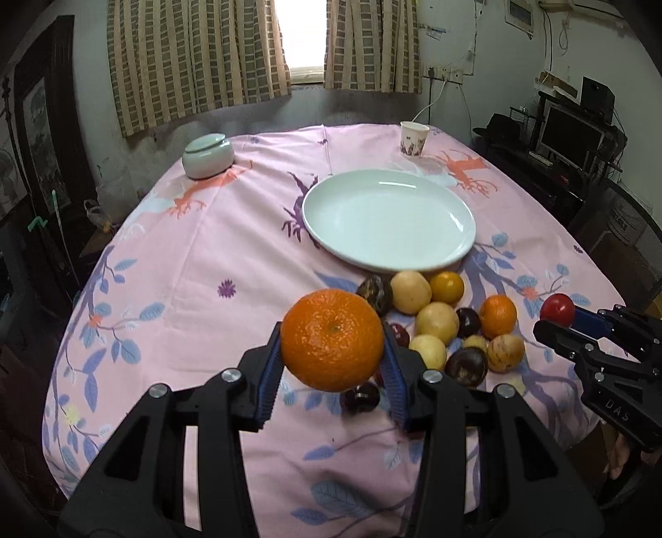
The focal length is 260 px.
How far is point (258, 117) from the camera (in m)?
1.070
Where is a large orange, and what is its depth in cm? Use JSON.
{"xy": [332, 335], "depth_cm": 9.2}
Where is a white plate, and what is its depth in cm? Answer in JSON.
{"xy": [389, 221], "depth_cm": 37.2}
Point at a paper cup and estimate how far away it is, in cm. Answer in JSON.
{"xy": [412, 133], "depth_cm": 51.4}
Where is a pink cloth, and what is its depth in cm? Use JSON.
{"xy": [194, 282], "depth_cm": 30.0}
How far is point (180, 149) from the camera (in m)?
1.072
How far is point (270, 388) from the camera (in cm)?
7.8
